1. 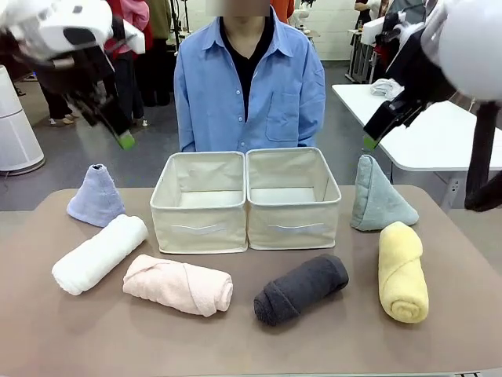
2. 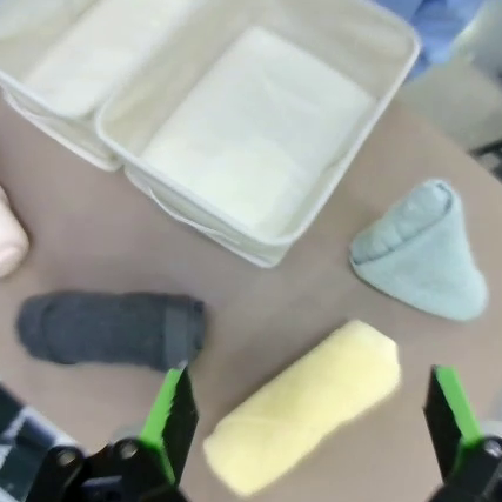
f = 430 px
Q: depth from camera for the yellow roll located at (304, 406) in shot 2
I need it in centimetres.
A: 41.3 centimetres, roughly.
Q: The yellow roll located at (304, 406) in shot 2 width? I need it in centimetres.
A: Looks like 8.4 centimetres.
